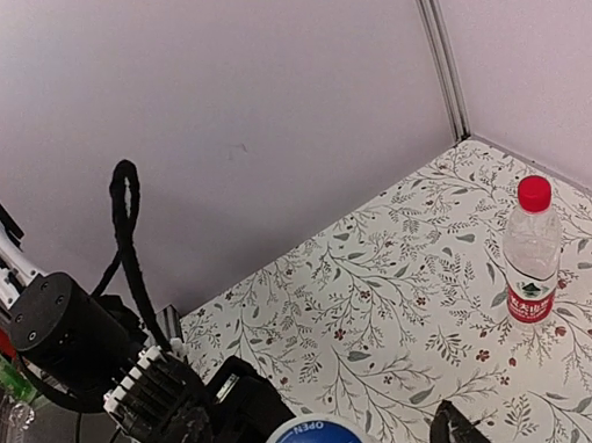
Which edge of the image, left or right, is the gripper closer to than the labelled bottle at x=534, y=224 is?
left
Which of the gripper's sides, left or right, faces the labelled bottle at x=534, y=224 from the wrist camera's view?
right
